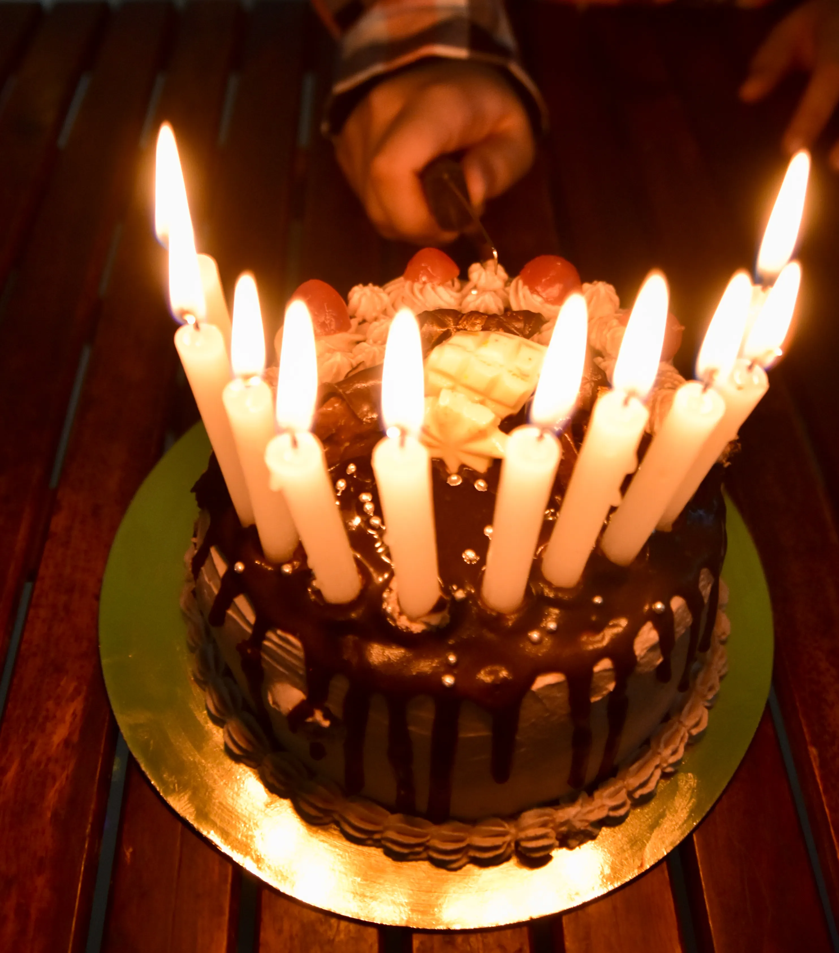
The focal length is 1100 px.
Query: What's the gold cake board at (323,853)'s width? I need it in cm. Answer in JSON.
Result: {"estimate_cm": 24.9}
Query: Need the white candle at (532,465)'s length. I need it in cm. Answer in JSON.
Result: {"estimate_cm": 9.4}
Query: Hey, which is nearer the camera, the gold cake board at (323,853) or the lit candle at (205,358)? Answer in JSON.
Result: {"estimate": "lit candle"}
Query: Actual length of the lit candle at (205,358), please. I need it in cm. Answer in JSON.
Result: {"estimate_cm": 10.4}
